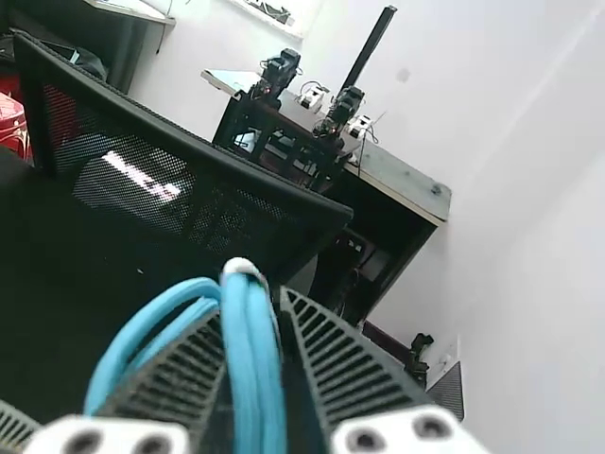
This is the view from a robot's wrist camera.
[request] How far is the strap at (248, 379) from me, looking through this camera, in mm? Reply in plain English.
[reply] The strap at (248, 379) has a depth from the camera of 98 millimeters.
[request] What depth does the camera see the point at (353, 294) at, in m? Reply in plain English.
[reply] The estimated depth of the point at (353, 294) from the camera is 1.930 meters.
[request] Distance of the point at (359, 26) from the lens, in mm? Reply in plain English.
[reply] Along the camera's viewing axis, the point at (359, 26) is 1967 millimeters out.
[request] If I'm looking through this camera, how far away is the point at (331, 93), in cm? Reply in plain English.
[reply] The point at (331, 93) lies at roughly 206.6 centimeters from the camera.
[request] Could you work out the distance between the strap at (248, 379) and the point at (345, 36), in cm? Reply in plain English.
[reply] distance from the strap at (248, 379) to the point at (345, 36) is roughly 211.5 centimeters
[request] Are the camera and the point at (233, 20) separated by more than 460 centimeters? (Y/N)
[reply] N
